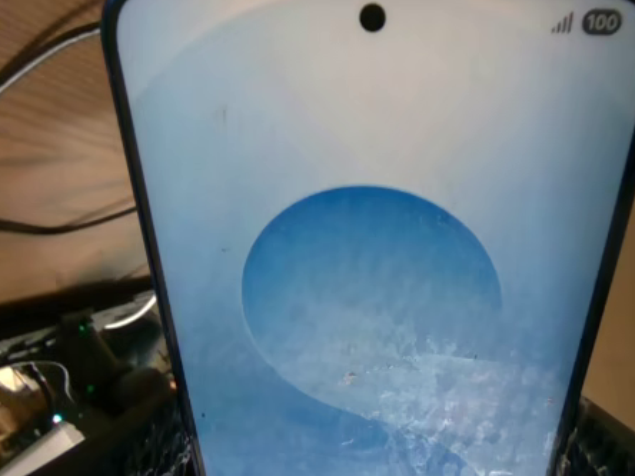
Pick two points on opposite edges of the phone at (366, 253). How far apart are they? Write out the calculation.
Real span ≈ 7.1 cm
Edges: (149, 253), (617, 253)
Apparent span = 617 - 149 = 468 px
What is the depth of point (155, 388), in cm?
47.5
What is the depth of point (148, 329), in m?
0.563
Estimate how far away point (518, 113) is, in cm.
6.1
